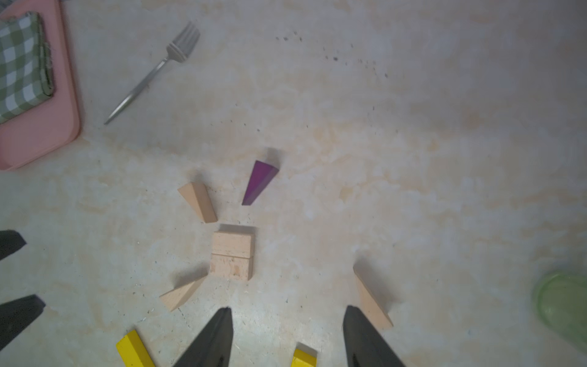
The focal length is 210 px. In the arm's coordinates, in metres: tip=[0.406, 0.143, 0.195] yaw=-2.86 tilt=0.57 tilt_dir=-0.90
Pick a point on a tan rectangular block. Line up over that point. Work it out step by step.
Tan rectangular block: pixel (231, 243)
Spot straight below the gripper: (323, 239)
Gap right in the image ≈ -0.125 m
Gap up in the image ≈ -0.009 m
Image right, in the arm's axes = (cos(yaw), sin(yaw)) = (cos(-2.86), sin(-2.86)) = (-0.961, -0.278)
Image up, in the arm's axes = (-sin(yaw), cos(yaw)) = (0.278, -0.961)
Move = gap right * image right + gap up * image up = -0.125 * (-0.961, -0.278) + (-0.009) * (0.278, -0.961) = (0.118, 0.043) m
Target = tip + move = (0.406, 0.143) + (0.118, 0.043) = (0.524, 0.186) m
Distance to move = sqrt(0.118^2 + 0.043^2) = 0.126 m
Already lined up (within 0.02 m)? 0.126 >= 0.02, so no
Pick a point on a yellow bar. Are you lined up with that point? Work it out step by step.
Yellow bar: pixel (131, 348)
Spot straight below the gripper: (323, 239)
Gap right in the image ≈ -0.300 m
Gap up in the image ≈ -0.169 m
Image right, in the arm's axes = (cos(yaw), sin(yaw)) = (cos(-2.86), sin(-2.86)) = (-0.961, -0.278)
Image up, in the arm's axes = (-sin(yaw), cos(yaw)) = (0.278, -0.961)
Move = gap right * image right + gap up * image up = -0.300 * (-0.961, -0.278) + (-0.169) * (0.278, -0.961) = (0.241, 0.246) m
Target = tip + move = (0.406, 0.143) + (0.241, 0.246) = (0.647, 0.389) m
Distance to move = sqrt(0.241^2 + 0.246^2) = 0.344 m
Lined up (within 0.02 m)? 0.344 >= 0.02, so no
